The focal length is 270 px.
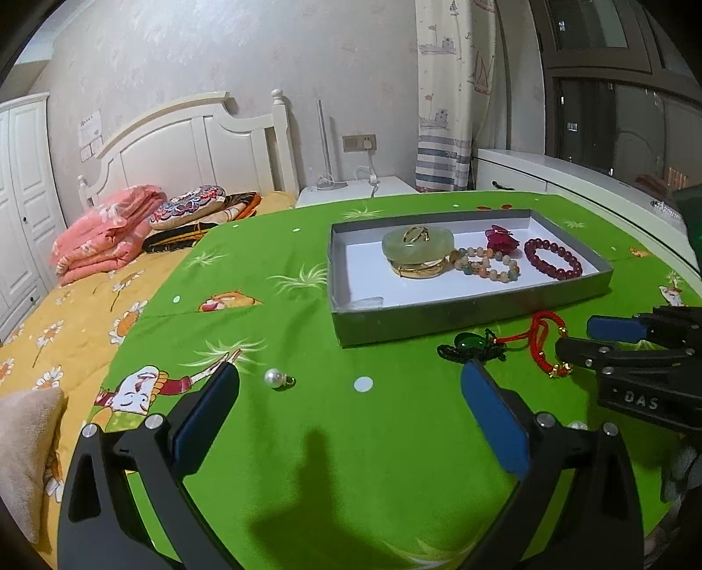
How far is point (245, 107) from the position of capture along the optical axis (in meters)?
1.09

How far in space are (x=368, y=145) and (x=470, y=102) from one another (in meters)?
0.67

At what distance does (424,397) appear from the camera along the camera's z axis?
15.2 centimetres

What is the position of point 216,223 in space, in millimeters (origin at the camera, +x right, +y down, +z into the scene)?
(-510, -248, 923)

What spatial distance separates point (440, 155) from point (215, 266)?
1026 mm

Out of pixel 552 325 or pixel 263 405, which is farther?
pixel 552 325

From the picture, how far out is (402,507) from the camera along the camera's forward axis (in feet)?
0.32

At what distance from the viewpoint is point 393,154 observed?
1312mm

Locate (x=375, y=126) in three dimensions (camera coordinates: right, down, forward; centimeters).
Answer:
(13.3, -84.2, 122.0)

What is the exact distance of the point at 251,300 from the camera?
25.7 cm

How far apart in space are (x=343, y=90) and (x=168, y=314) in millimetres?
1346

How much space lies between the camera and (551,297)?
18.4cm

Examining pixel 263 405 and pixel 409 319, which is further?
pixel 409 319

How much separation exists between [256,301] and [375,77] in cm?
138.1

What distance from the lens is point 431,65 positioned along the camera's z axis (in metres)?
0.83

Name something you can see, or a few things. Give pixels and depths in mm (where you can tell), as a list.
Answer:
- pastel bead bracelet (487, 263)
- green pendant (470, 344): 176 mm
- white cabinet (571, 179): 437 mm
- pearl earring (275, 378): 167 mm
- grey tray (439, 320): 185 mm
- jade bangle (417, 243)

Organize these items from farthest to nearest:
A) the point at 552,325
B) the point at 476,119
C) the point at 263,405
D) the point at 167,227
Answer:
the point at 167,227 > the point at 476,119 > the point at 552,325 > the point at 263,405

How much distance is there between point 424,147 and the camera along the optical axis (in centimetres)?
104.6
